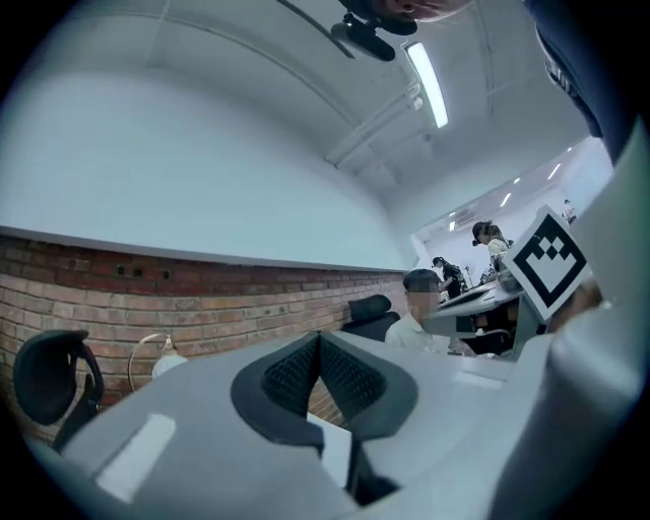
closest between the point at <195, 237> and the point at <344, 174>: The point at <195, 237>.
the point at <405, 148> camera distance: 218.1cm.
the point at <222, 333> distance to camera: 54.8cm.
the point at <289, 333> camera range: 76.9cm.
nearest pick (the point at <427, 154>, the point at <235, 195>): The point at <235, 195>.
